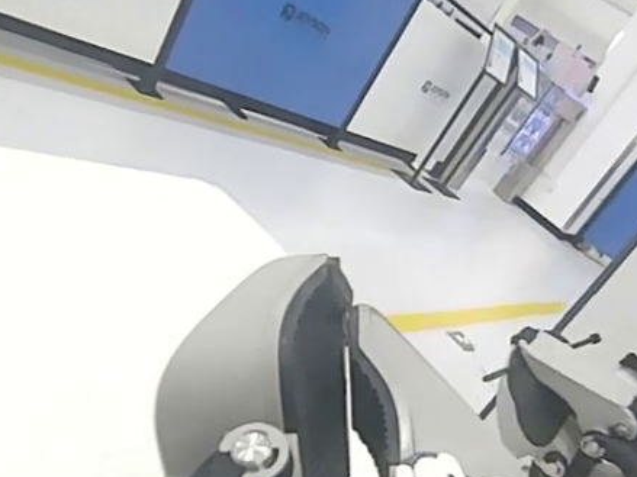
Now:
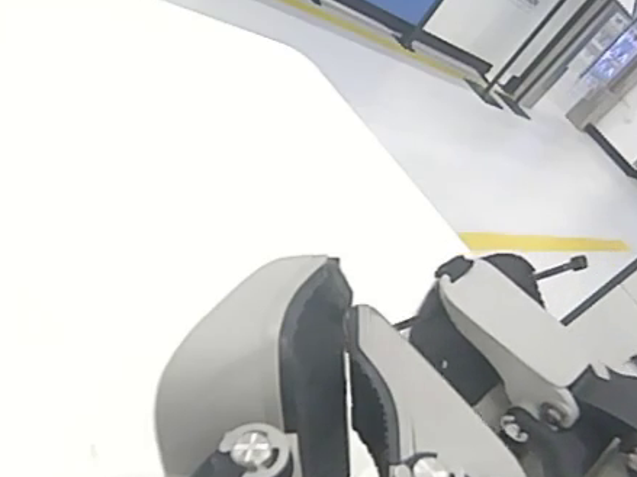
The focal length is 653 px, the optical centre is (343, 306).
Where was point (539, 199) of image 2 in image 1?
[477, 272]
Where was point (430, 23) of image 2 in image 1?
[352, 124]
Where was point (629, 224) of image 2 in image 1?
[564, 284]
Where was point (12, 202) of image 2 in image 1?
out of view
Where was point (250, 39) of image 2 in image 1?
[162, 182]
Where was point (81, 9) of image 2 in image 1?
out of view
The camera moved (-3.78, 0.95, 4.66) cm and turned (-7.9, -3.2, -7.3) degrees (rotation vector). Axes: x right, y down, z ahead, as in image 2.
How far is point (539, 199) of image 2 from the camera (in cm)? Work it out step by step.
Match in image 1: (477, 272)
Lens distortion: small
Corrected for the turn = (477, 272) rotated by (7.9, 3.2, 7.3) degrees = (527, 200)
Disparity in x = 527 - 539 = -12 px
Pixels from centre = 527 - 343 = 184 px
Depth = (focal length * move right - pixels from centre * move ahead) / disparity = (653 * (-3.78) - 184 * 4.66) / (-12) = (-2468.34 - 857.44) / (-12) = -3325.78 / (-12) = 277.1 cm
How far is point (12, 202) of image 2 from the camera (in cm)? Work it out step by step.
Match in image 1: out of view, so can't triangulate
Depth ≈ 30.0 cm
